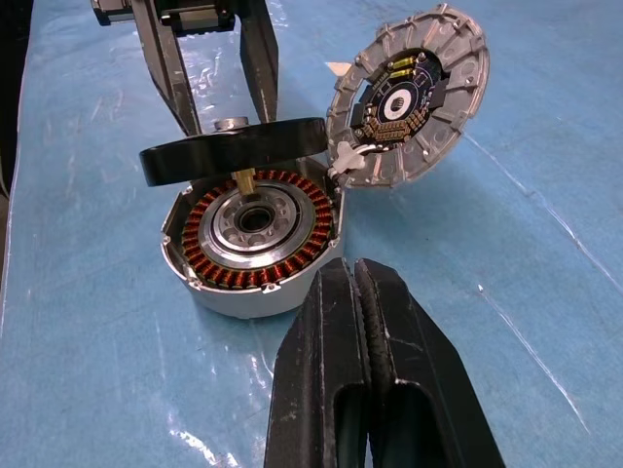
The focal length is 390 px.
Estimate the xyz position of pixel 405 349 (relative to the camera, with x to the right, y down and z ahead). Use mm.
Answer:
(16, 19, 65)

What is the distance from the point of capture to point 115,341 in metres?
0.20

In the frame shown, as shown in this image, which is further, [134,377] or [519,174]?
[519,174]

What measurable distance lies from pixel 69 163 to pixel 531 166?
332 mm

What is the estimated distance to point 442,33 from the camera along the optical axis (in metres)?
0.17

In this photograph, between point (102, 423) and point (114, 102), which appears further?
point (114, 102)

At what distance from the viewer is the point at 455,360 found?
2.61 inches

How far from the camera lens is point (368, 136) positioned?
7.72 inches

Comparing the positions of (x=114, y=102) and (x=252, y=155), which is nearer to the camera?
(x=252, y=155)

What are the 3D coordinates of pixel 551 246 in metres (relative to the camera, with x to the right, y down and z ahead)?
(0.132, 0.005, 0.208)

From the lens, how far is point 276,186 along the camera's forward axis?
0.20 m

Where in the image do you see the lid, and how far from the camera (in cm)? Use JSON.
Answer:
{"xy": [409, 97], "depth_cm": 18.4}

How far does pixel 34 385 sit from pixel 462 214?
24.5 centimetres

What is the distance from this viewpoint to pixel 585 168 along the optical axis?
240 millimetres

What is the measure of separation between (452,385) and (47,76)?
18.81 inches

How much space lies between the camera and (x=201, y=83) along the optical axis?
34.9 centimetres

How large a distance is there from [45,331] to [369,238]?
184 mm

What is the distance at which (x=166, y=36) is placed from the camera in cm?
16.4

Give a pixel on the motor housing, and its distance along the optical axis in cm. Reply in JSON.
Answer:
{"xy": [255, 246], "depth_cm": 18.1}
